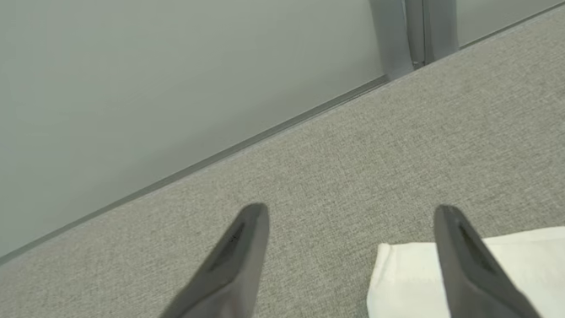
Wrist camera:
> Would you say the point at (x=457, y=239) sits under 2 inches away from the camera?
No
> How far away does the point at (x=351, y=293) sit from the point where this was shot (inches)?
7.4
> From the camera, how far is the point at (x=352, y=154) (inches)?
9.3
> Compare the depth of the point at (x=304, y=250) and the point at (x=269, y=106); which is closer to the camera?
point at (x=304, y=250)
